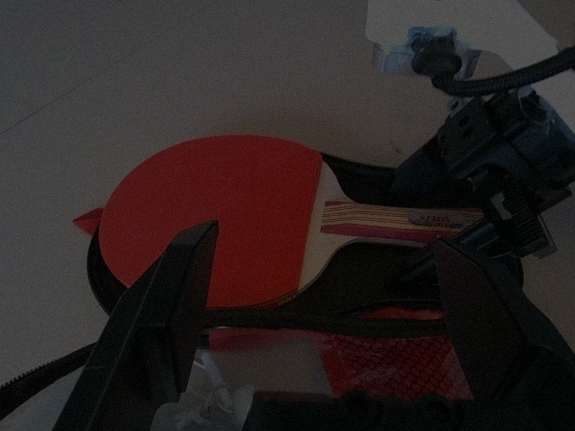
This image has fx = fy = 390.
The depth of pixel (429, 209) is 9.7 inches.
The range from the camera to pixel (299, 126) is 13.6 inches.
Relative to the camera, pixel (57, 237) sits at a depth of 11.3 inches.
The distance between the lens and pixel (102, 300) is 9.3 inches.
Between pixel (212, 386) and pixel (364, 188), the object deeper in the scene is pixel (364, 188).
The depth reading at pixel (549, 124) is 6.6 inches.
